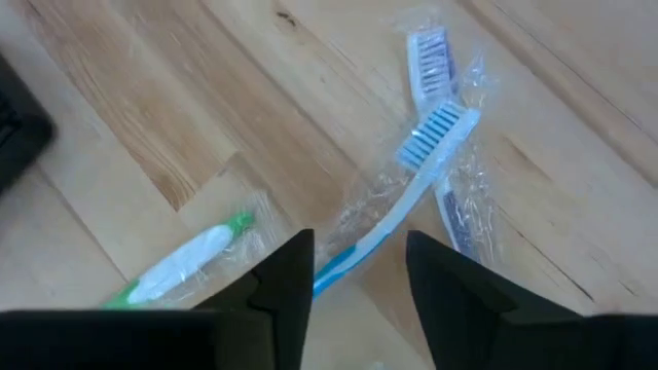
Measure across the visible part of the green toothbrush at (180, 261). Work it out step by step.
True span ≈ 1.4 cm
Edge pixels: (174, 251), (191, 276)
Span in pixels = √((191 − 174)² + (276 − 251)²) = 30 px
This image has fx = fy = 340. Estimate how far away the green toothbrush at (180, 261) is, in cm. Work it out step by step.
Distance = focal length × true span ÷ span in pixels = 340 × 1.4 ÷ 30 = 15.9 cm
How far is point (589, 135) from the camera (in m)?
0.13
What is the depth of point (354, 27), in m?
0.14
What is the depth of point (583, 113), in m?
0.13
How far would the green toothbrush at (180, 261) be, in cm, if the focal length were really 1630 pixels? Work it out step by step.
Distance = focal length × true span ÷ span in pixels = 1630 × 1.4 ÷ 30 = 76.1 cm
